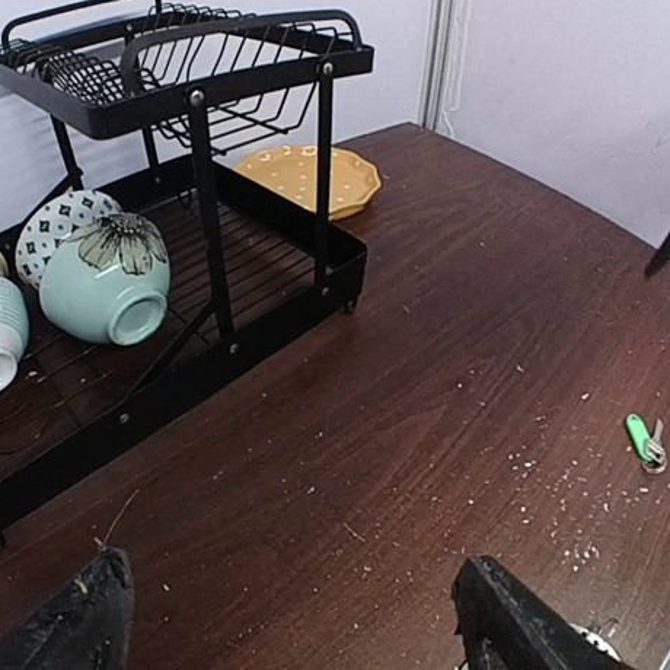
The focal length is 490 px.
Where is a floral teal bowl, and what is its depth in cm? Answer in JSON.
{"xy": [108, 276], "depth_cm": 34.2}
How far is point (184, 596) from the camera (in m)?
0.28
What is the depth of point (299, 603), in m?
0.28
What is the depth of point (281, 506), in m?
0.33
